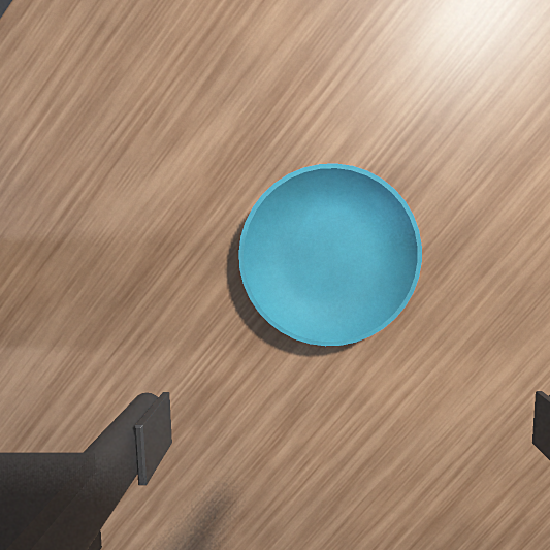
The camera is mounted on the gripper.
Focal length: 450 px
Which is closest to the gripper fingers — the spot at (99, 204) or the bowl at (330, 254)?

the bowl

How far sideways must you move the gripper to be aligned with the spot at (546, 465)?

right: 17.2 cm

Suppose you drive the end effector forward by 9 cm. Would you still come up short of the spot at (546, 465)?

yes

